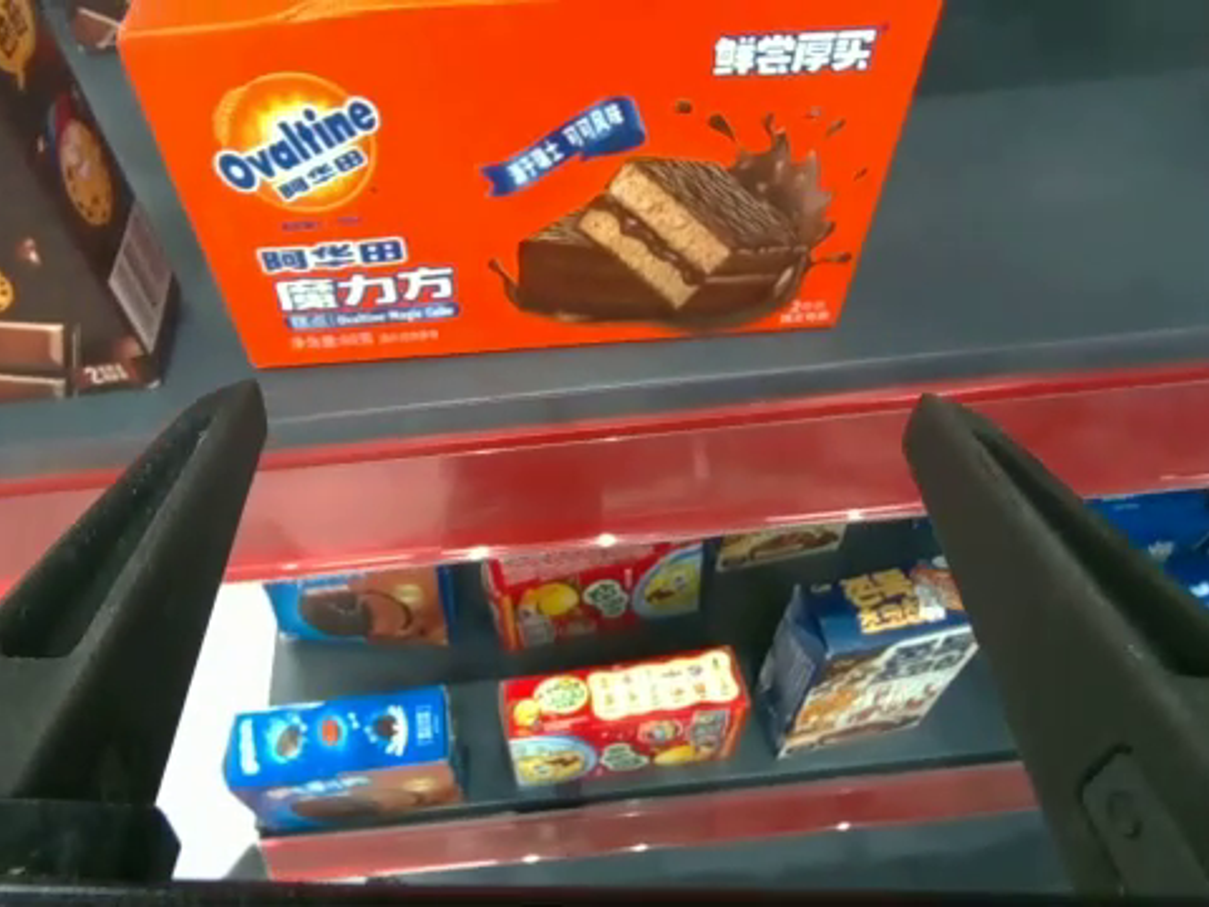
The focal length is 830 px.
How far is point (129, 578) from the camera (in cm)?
8.5
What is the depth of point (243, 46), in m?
0.141
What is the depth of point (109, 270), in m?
0.180
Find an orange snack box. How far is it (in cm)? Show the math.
Location: (651, 714)
Edges: (506, 736), (747, 698)
Apparent span = sqrt((747 - 506)**2 + (736 - 698)**2) = 244 px
True span ~ 12.2 cm
Depth = focal length * true span / apparent span = 830 * 12.2 / 244 = 41.5 cm
